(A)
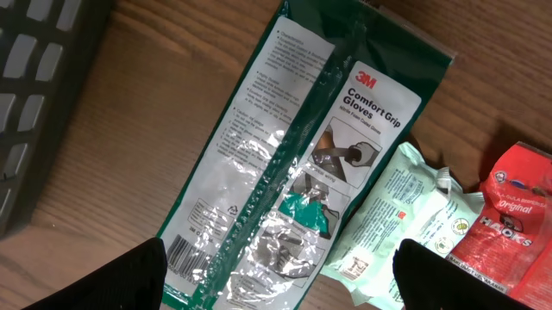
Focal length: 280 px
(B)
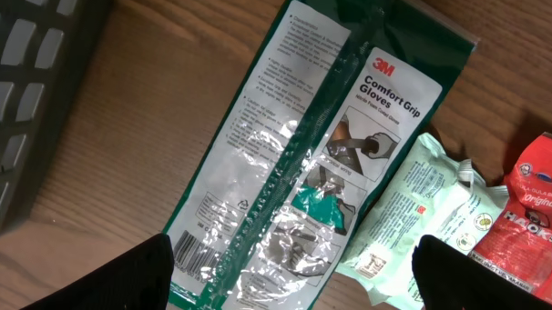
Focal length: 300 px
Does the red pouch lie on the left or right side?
Right.
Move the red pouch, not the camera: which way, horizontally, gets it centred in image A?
Left.
